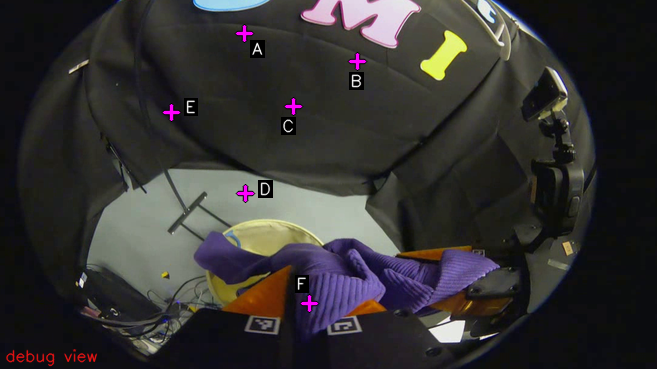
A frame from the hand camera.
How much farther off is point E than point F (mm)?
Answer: ~449 mm.
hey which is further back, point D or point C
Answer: Point D.
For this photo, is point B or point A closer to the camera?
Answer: Point A.
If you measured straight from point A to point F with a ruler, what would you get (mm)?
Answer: ~679 mm.
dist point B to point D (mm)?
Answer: ~776 mm.
